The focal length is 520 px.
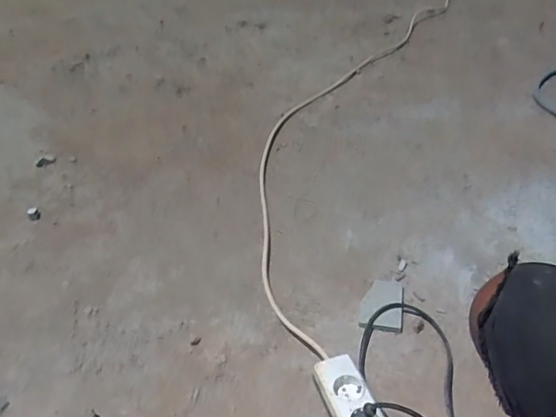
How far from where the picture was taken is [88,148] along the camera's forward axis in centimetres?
134.0

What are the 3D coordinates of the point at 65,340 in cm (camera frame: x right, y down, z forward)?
(-33.1, 20.6, 83.9)

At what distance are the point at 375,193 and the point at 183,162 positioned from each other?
46.4 centimetres

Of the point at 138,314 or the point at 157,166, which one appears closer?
the point at 138,314

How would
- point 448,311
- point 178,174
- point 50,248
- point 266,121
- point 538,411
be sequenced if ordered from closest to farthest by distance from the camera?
1. point 538,411
2. point 448,311
3. point 50,248
4. point 178,174
5. point 266,121

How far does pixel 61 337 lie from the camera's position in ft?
2.764

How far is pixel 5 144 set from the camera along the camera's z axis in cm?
134.3

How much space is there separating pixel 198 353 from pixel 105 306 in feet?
0.662

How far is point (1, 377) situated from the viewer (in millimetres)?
787

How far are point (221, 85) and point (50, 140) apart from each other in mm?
549

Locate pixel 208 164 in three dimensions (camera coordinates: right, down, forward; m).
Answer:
(-0.166, -0.104, 1.263)

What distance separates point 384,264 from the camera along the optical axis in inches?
37.28

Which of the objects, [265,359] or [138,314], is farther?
[138,314]

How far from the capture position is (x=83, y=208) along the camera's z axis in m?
1.125

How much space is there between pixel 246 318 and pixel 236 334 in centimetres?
3.7

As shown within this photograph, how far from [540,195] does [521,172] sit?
0.446 feet

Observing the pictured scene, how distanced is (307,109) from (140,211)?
1.888 ft

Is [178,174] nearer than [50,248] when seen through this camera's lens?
No

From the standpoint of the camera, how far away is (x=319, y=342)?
31.23 inches

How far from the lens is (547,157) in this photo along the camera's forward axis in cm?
120.5

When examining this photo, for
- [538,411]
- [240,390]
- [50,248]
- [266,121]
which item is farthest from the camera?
[266,121]

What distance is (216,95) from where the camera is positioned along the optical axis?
1.612 m

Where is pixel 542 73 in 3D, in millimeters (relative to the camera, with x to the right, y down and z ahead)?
(702, -360, 1355)
